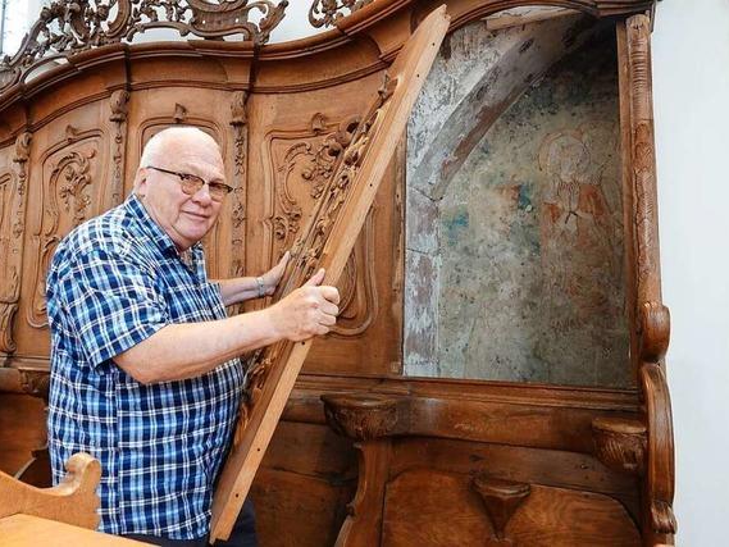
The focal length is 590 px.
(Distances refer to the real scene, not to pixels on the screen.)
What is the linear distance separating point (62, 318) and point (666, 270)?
203cm

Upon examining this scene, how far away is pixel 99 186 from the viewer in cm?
301

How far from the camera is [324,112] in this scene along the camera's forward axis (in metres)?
2.53

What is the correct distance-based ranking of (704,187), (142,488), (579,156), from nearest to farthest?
(142,488) → (704,187) → (579,156)

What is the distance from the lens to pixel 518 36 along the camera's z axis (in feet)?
7.83

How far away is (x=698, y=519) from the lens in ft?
6.88

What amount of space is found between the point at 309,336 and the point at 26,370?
1887 mm

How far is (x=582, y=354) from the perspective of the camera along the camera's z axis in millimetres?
2614

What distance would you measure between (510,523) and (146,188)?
1412 mm

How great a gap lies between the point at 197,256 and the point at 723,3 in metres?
2.15

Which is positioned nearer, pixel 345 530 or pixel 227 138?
pixel 345 530

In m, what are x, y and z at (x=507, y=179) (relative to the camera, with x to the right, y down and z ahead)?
(0.68, -0.44, 2.81)

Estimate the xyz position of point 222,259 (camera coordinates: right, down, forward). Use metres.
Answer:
(-0.63, -0.06, 2.64)

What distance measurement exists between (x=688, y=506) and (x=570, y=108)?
1.72m

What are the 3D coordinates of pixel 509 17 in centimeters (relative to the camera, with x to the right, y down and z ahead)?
(58, -102, 236)

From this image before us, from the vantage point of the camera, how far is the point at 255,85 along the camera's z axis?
270 centimetres

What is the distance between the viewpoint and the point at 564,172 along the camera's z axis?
2.70m

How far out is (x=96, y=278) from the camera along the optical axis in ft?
4.29

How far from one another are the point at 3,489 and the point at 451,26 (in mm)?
1993

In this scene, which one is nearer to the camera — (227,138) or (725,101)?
(725,101)

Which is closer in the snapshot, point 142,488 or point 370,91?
point 142,488

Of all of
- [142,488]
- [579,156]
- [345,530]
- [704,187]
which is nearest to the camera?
[142,488]

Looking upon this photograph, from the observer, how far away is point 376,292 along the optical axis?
2.26 meters
